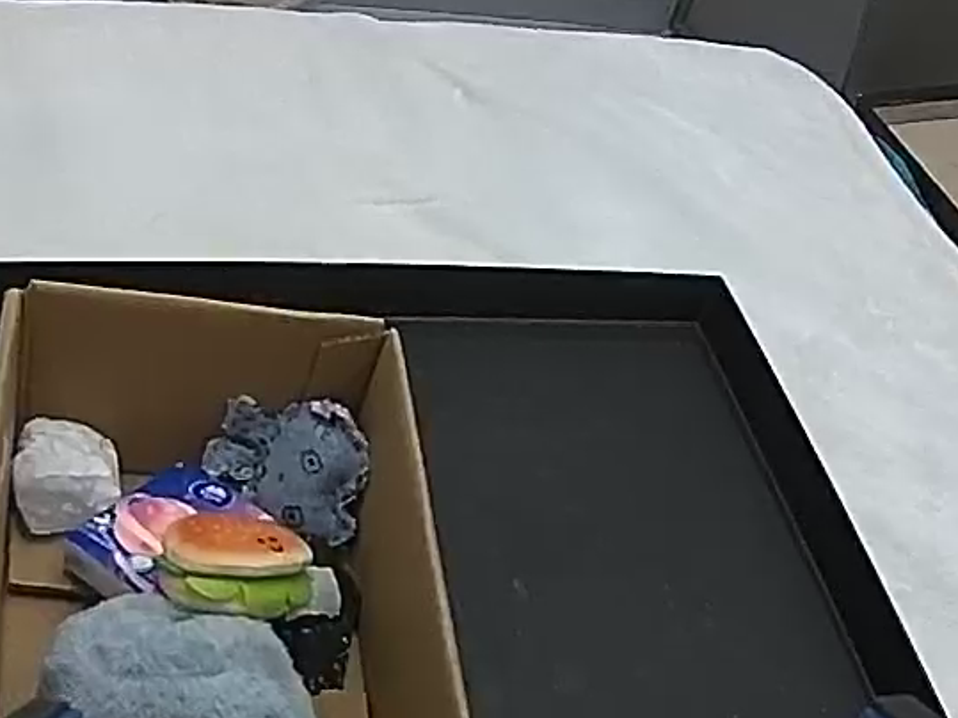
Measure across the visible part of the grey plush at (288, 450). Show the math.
Real size ≈ 6.8 cm
Edge pixels: (226, 408), (361, 500)
Size in pixels = √((361 - 226)² + (500 - 408)²) = 163 px
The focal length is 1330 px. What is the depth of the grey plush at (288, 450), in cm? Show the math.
Depth = focal length × real size / size in pixels = 1330 × 6.8 / 163 = 55.5 cm
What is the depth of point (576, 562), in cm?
58.8
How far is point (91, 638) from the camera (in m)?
0.406
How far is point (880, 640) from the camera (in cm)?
57.9
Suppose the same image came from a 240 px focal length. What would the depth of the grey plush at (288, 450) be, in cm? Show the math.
Depth = focal length × real size / size in pixels = 240 × 6.8 / 163 = 10.0 cm
